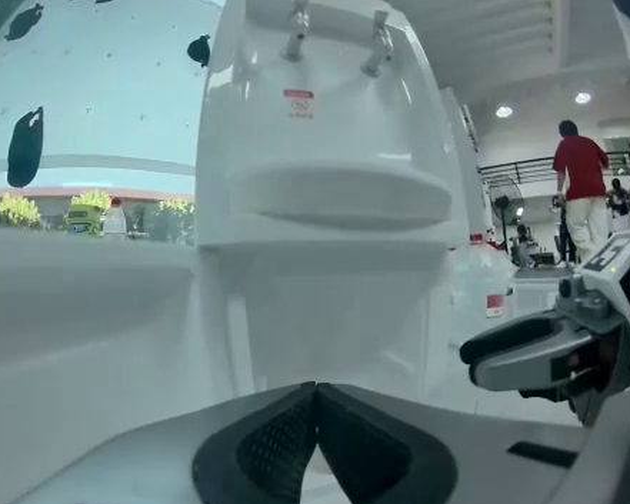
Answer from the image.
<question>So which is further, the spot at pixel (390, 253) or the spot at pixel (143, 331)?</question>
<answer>The spot at pixel (390, 253), I'd say.</answer>
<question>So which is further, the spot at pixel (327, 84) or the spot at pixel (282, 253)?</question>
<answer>The spot at pixel (327, 84), I'd say.</answer>
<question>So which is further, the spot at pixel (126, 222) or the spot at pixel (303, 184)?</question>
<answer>The spot at pixel (126, 222), I'd say.</answer>
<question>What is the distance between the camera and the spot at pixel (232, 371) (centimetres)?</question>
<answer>18.8 centimetres.</answer>
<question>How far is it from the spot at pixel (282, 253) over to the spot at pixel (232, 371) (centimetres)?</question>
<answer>I'd say 13.1 centimetres.</answer>
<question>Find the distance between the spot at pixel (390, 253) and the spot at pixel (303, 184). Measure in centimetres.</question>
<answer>The distance is about 13.4 centimetres.</answer>
